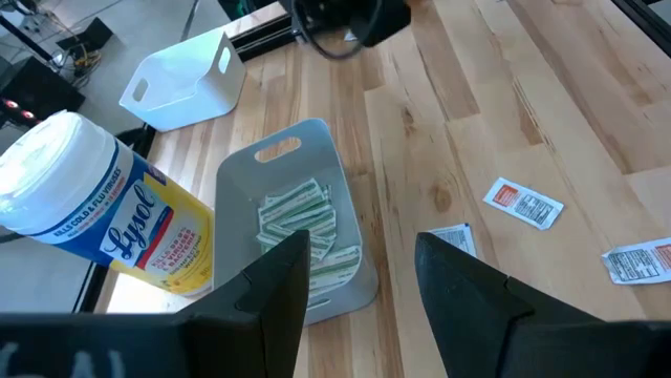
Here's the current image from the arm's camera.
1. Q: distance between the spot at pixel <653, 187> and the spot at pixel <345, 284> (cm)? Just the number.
27.3
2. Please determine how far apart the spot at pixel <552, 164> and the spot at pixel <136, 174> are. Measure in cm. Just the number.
39.1
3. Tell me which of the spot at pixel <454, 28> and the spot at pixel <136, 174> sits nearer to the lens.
spot at pixel <136, 174>
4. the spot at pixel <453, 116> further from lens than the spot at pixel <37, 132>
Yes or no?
Yes.
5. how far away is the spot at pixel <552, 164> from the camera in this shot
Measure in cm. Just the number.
32.8
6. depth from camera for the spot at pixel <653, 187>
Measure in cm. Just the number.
28.5
